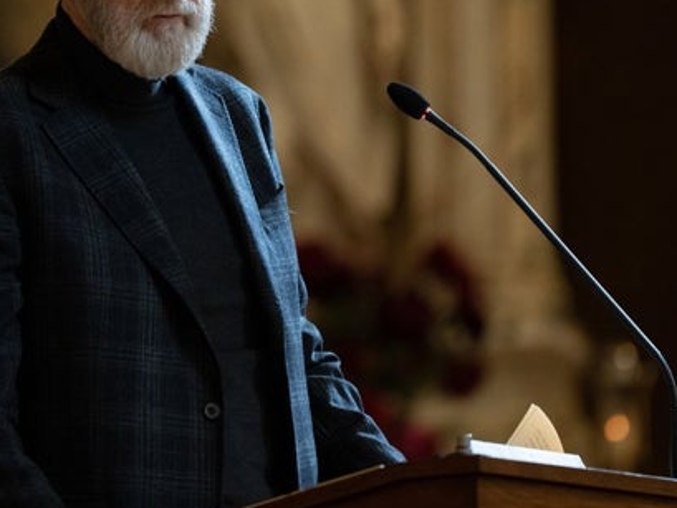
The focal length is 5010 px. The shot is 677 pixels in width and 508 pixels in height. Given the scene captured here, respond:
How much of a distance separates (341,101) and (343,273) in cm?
163

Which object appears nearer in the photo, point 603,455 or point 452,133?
point 452,133

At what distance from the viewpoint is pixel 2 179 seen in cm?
642

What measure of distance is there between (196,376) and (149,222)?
22 cm

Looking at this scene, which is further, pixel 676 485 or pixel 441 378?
pixel 441 378

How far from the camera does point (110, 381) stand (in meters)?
6.28

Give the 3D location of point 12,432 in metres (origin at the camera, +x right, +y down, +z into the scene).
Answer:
(-0.39, 0.22, 6.03)

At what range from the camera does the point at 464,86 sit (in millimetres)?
19203

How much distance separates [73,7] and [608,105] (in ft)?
42.2

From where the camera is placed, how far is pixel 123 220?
6454 mm

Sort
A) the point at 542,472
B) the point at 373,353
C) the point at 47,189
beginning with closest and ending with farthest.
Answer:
the point at 542,472 → the point at 47,189 → the point at 373,353

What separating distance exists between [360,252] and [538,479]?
13.8 m

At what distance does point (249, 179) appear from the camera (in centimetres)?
690

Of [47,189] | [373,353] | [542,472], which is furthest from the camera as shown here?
[373,353]

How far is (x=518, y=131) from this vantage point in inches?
751

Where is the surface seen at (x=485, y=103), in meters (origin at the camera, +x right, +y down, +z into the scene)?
(0.56, -0.58, 19.17)

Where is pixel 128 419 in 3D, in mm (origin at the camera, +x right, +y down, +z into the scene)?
(-263, 207, 6270)

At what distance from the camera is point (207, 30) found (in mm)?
6921

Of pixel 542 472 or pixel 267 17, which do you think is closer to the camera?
pixel 542 472

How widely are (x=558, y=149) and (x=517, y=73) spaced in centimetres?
74

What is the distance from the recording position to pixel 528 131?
19.1 meters

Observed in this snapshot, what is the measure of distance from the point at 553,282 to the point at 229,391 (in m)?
12.7

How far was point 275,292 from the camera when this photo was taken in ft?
21.4
